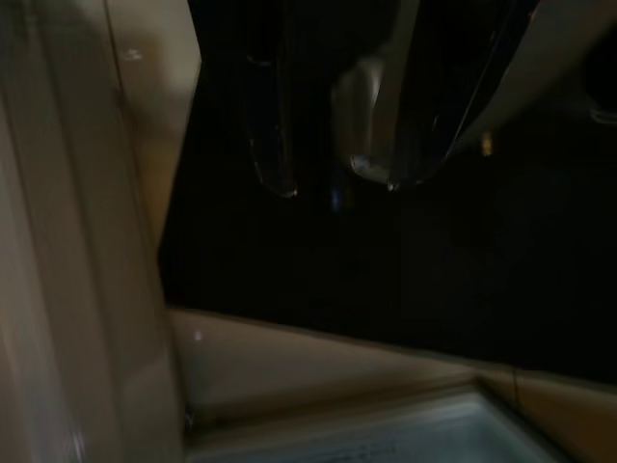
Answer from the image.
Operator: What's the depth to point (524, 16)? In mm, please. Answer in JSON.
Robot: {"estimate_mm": 62}
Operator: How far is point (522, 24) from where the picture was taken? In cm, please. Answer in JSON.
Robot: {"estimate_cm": 6.2}
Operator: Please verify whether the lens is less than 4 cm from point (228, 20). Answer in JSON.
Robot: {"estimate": false}
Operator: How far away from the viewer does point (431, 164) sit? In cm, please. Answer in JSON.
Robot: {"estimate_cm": 9.3}
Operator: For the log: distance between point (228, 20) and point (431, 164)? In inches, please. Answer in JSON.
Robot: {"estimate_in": 2.2}
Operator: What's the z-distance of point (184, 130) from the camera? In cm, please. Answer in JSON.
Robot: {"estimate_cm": 64.7}
